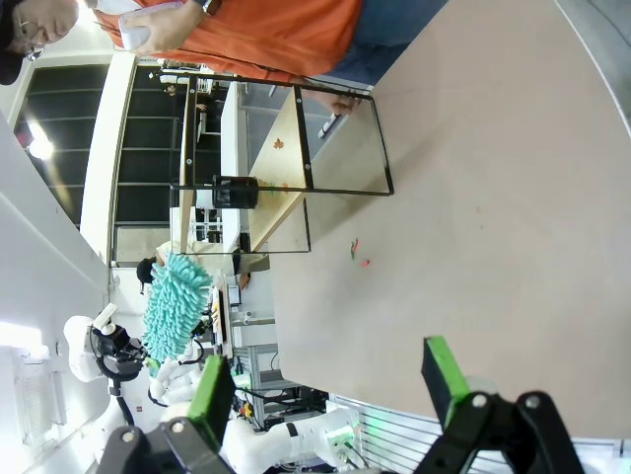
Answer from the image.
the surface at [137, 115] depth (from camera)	608.3 centimeters
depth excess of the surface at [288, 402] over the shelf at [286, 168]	218.4 centimeters
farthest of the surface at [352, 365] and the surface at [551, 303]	the surface at [352, 365]
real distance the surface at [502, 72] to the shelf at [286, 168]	38.8 centimeters
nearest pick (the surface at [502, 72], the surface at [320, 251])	the surface at [502, 72]
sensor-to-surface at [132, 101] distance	605.2 centimeters
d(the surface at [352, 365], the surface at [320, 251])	29.3 centimeters
